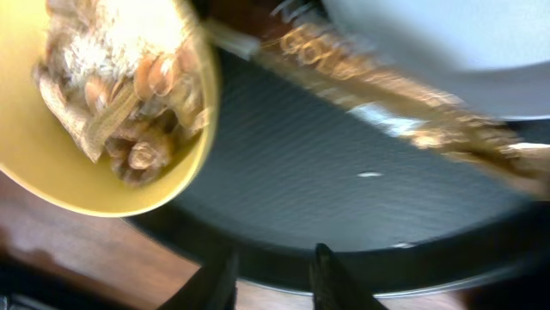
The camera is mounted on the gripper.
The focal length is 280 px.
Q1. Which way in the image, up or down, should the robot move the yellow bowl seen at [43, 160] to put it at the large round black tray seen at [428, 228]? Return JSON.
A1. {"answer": "down"}

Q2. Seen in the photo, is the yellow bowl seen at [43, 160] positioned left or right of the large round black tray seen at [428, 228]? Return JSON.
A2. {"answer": "left"}

